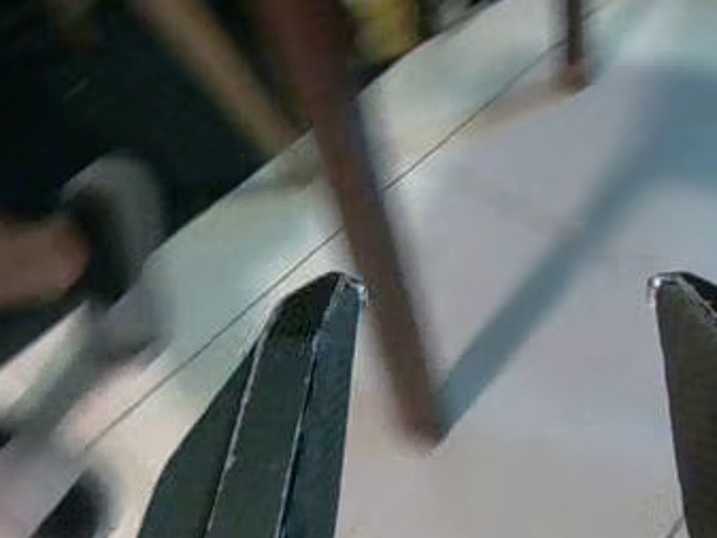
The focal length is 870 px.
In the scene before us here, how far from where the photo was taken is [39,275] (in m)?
0.979

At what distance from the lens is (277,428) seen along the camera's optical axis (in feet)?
0.269

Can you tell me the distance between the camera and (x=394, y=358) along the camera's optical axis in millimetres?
880

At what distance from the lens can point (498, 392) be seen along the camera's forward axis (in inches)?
40.21

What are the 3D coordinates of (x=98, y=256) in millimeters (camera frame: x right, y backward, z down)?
(-292, -1031, -17)

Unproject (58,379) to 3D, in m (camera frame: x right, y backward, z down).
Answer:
(-0.381, -1.184, 0.139)

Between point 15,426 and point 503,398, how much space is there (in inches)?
21.92

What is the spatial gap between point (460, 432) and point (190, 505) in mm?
947

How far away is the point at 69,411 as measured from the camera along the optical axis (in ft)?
3.761

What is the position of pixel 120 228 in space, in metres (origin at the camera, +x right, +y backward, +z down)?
(-0.274, -1.050, -0.049)

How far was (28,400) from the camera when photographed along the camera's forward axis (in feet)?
3.845

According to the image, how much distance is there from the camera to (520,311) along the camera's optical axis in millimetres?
1083

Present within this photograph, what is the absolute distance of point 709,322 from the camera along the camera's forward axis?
0.093 metres

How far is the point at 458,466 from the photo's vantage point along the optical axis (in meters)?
0.978
